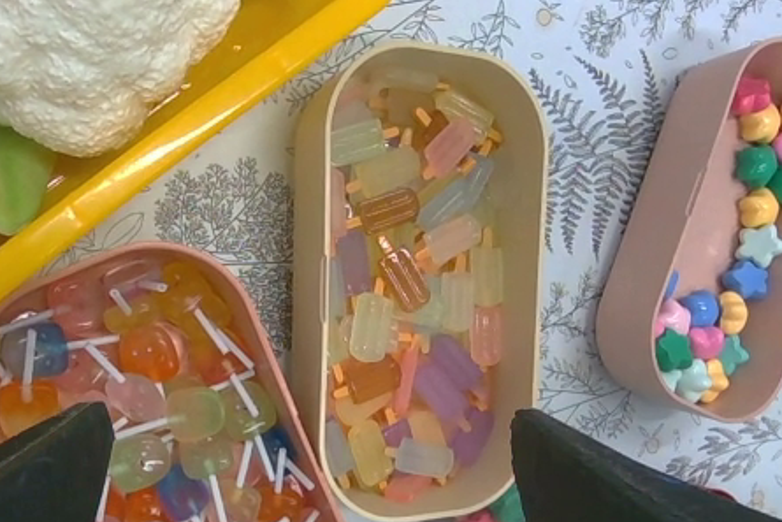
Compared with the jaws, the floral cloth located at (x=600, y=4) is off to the right.
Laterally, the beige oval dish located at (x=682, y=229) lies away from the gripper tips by 0.173 metres right.
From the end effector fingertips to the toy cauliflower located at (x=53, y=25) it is 0.130 metres.
